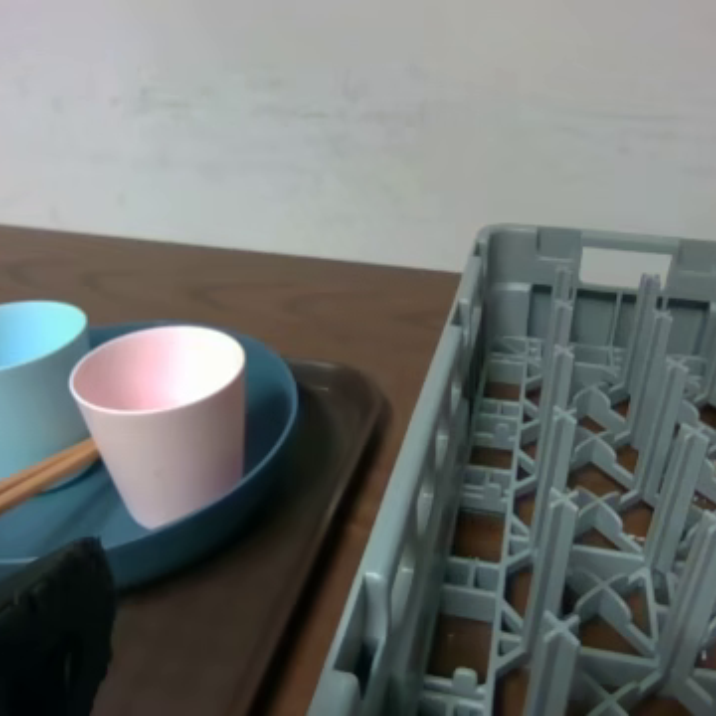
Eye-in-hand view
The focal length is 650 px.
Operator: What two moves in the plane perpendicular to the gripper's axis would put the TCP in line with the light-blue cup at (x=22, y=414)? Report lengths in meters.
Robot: Left 0.186 m / down 0.079 m.
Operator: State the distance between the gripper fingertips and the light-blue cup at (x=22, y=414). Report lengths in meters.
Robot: 0.276 m.
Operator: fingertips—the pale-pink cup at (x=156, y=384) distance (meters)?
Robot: 0.264 m.
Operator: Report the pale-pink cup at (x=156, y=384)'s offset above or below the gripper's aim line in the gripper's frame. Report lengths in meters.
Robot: Down 0.077 m.
